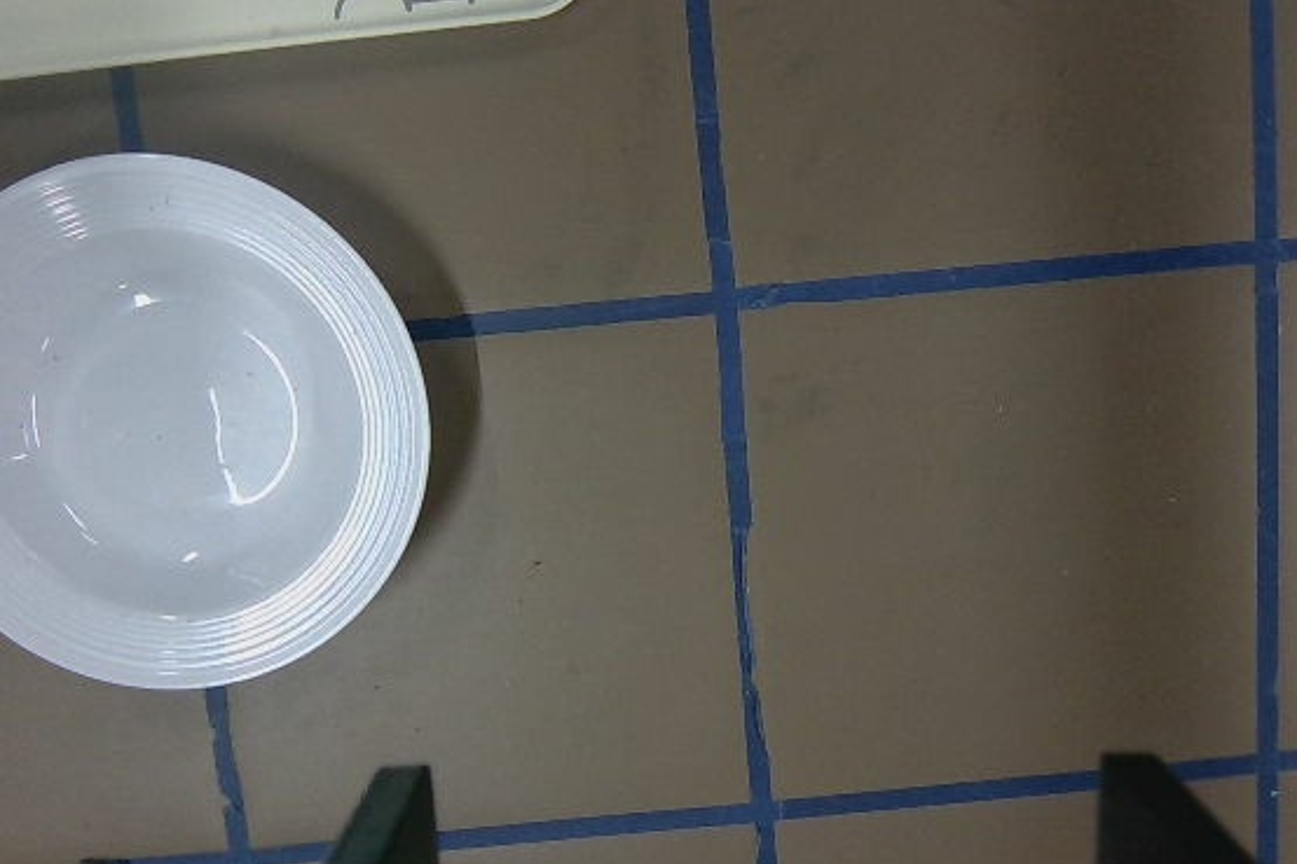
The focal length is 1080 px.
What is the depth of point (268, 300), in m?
0.457
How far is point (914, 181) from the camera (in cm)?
46.8
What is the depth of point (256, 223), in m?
0.438
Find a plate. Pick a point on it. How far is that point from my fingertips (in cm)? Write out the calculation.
Where the fingertips would meet: at (761, 790), depth ≈ 16.0 cm
Plate: at (176, 413), depth ≈ 47.0 cm
Forward = object depth - fingertip depth = 47.0 - 16.0 = 31.0 cm
Right of the fingertips ≈ -23.3 cm
Down from the fingertips ≈ -4.7 cm
Distance = sqrt(forward^2 + right^2 + down^2) = sqrt(31.0^2 + (-23.3)^2 + (-4.7)^2) = 39.1 cm
